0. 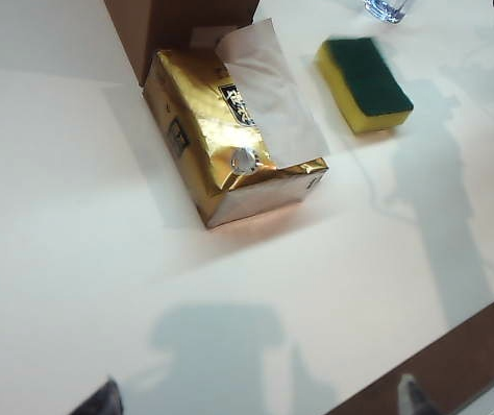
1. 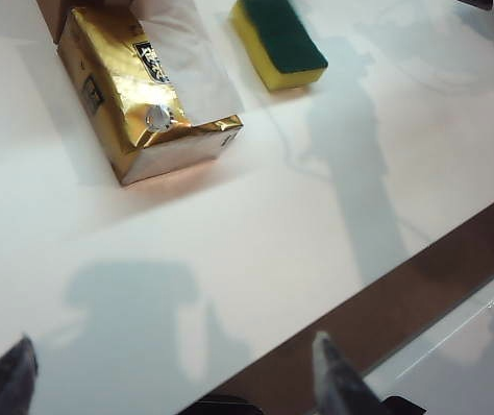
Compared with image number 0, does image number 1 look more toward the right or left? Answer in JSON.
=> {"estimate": "right"}
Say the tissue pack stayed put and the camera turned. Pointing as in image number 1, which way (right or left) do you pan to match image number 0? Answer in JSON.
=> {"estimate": "left"}
